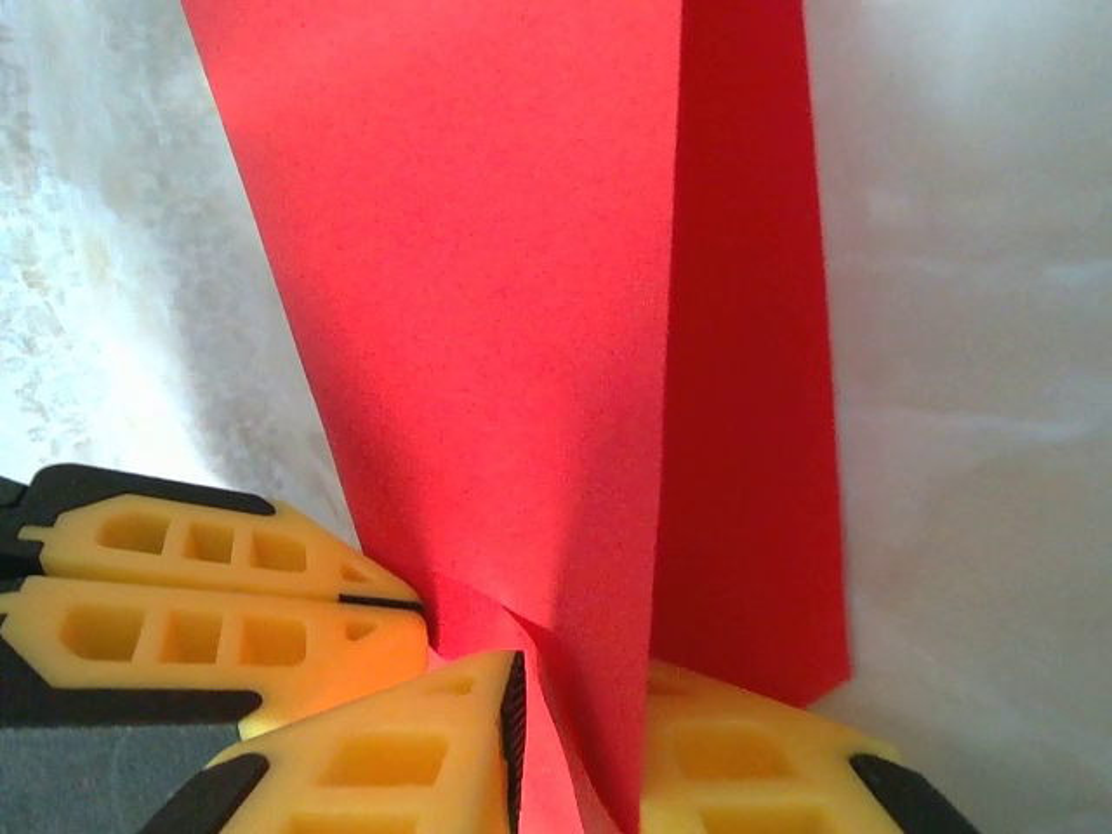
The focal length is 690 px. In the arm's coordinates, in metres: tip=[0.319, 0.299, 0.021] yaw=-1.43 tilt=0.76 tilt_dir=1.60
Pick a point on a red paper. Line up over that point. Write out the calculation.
Red paper: pixel (457, 165)
Where the gripper would land: (560, 682)
Error right in the image ≈ -0.021 m
Error up in the image ≈ 0.066 m
Image right, in the arm's axes = (cos(yaw), sin(yaw)) = (cos(-1.43), sin(-1.43)) = (0.140, -0.990)
Image up, in the arm's axes = (-sin(yaw), cos(yaw)) = (0.990, 0.140)
Move = error right × image right + error up × image up = -0.021 × (0.140, -0.990) + 0.066 × (0.990, 0.140) = (0.062, 0.030) m
New position = tip + move = (0.319, 0.299) + (0.062, 0.030) = (0.381, 0.329) m
Distance to move = √(0.062² + 0.030²) = 0.069 m
Lined up before moving (within 0.02 m)? 0.069 ≥ 0.02, so no
